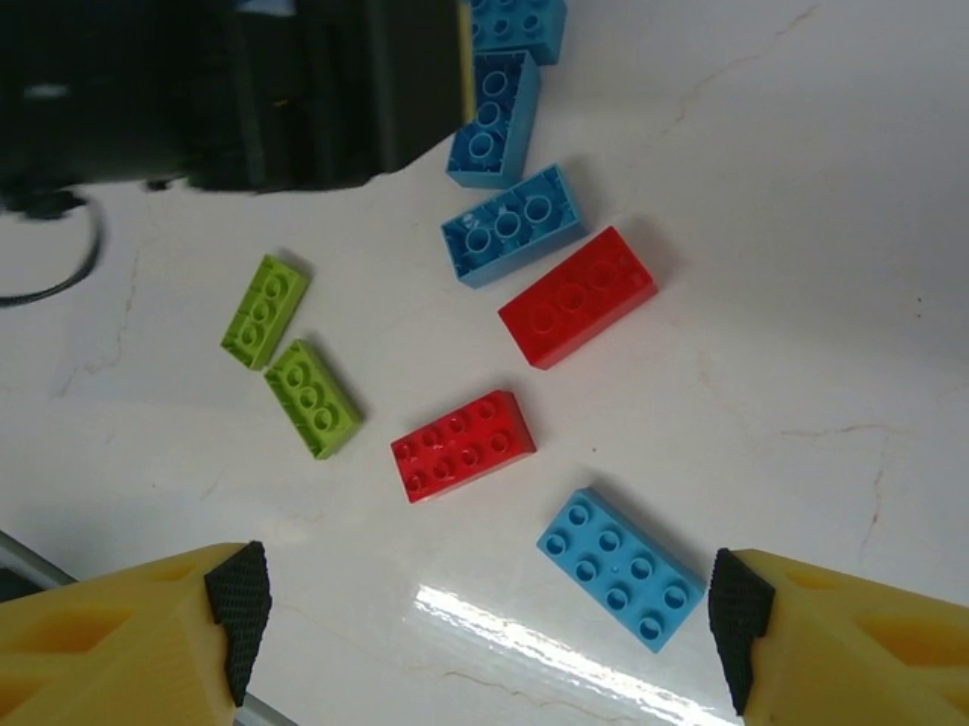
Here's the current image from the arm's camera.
- For a time-of-flight sensor at the lens, would the blue lego located at 633,578 or the green brick located at 277,288 return its echo earlier? Pick the green brick located at 277,288 or the blue lego located at 633,578.
(A) the green brick
(B) the blue lego
- B
- If the green brick located at 277,288 were perfectly sharp in this shot, would any blur on the blue lego located at 633,578 come from it being behind the focus or in front of the focus?
(A) in front of the focus
(B) behind the focus
- A
- In a top-to-bottom list of what's in the photo, would the red lego located at 479,437 be placed ahead of the green brick located at 277,288?
(A) no
(B) yes
- A
- Would moving the gripper rightward in the image take it from the red lego located at 479,437 toward the blue lego located at 633,578?
(A) yes
(B) no
- A
- In the camera image, the blue lego located at 633,578 is present on which side of the red lego located at 479,437: right or left?
(A) right
(B) left
- A
- If the green brick located at 277,288 were pushed sideways toward the image's middle, would it go right or left?
(A) right
(B) left
- A
